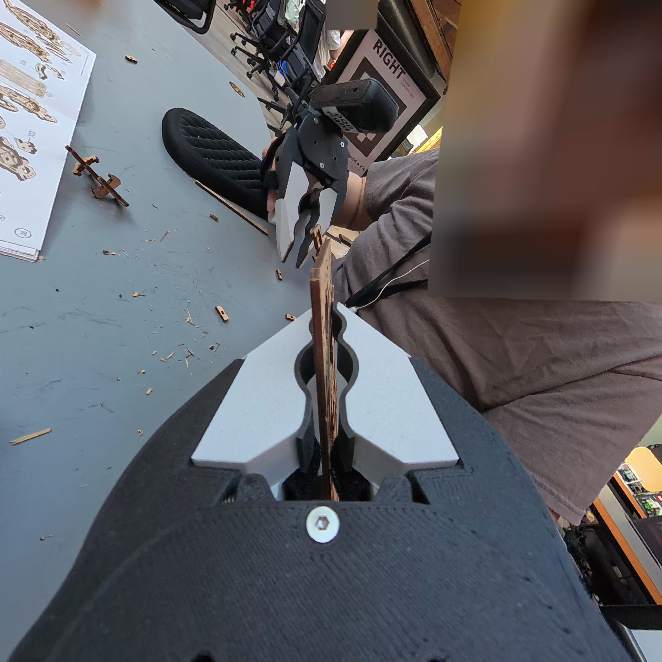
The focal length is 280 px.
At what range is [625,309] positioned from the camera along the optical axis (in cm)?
26.3

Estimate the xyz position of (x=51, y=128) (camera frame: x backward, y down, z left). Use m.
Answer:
(-0.195, -0.142, 0.197)

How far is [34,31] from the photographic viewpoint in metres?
0.248

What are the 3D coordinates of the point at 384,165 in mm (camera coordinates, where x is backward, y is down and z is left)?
(-487, -290, -93)

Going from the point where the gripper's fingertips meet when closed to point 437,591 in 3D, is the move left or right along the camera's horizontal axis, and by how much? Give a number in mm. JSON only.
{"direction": "right", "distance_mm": 17}

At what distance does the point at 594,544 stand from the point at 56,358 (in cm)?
275.9

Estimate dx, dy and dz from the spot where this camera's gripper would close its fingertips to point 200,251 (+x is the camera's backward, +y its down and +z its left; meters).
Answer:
(-0.109, -0.061, 0.123)

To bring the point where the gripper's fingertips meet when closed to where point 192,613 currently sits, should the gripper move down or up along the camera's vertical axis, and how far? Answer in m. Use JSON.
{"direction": "down", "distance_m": 0.056}

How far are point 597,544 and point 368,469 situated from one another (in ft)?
8.804

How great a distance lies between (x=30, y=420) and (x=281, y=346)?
0.128 m

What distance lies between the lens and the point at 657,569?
138.6cm

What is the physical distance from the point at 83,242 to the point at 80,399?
0.111 meters

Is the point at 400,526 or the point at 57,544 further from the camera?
the point at 57,544

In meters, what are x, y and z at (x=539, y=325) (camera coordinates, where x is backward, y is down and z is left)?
(-0.295, -0.006, -0.221)

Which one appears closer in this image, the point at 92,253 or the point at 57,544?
the point at 57,544

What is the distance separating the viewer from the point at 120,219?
217 mm

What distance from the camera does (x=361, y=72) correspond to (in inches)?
26.77

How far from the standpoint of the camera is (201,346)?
212 millimetres

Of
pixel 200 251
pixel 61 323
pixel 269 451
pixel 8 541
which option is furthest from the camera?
pixel 200 251

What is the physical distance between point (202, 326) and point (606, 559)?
2.660 m

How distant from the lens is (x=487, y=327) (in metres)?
0.322

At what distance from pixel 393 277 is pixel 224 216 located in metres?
0.235

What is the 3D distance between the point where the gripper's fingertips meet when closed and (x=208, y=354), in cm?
11.5

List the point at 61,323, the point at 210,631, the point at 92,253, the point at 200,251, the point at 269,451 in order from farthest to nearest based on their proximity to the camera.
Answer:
the point at 200,251 → the point at 92,253 → the point at 61,323 → the point at 269,451 → the point at 210,631

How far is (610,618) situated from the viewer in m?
0.420

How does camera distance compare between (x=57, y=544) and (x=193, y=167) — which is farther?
(x=193, y=167)

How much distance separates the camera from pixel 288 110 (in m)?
3.420
